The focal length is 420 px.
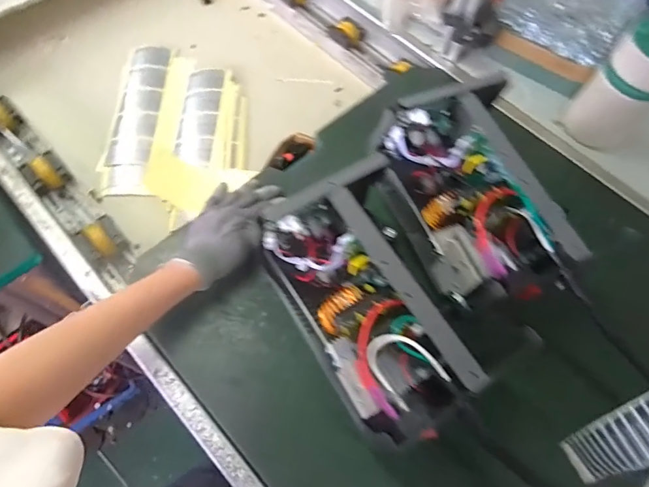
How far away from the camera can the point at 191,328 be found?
0.481m

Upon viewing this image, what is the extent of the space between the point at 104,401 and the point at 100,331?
2.455 ft

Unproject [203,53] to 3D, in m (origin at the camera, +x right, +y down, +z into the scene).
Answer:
(-0.235, -0.369, 0.806)

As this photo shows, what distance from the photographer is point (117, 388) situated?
999mm

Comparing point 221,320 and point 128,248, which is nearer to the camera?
point 221,320

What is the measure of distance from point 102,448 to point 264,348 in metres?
0.943

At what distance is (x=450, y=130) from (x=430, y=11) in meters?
0.355

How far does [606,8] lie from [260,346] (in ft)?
2.474

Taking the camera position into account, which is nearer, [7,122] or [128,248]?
[128,248]

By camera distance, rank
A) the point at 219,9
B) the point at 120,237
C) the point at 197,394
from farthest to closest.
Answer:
the point at 219,9, the point at 120,237, the point at 197,394

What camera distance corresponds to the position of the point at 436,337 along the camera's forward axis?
0.344m

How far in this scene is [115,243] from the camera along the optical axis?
0.570 meters

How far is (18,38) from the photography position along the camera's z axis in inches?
30.09

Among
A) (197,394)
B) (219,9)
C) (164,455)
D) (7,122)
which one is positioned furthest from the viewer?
(164,455)

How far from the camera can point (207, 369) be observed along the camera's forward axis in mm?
464

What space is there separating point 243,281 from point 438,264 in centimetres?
23.7

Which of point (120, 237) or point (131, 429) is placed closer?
point (120, 237)

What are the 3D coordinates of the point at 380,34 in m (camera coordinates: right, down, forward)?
(0.106, -0.392, 0.779)

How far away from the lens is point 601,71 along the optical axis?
23.62 inches

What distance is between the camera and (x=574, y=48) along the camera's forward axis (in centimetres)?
63.7

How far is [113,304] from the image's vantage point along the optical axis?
38.3 centimetres

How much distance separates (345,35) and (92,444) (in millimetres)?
1185

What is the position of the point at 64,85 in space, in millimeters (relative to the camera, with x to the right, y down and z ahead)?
(-525, -320, 840)
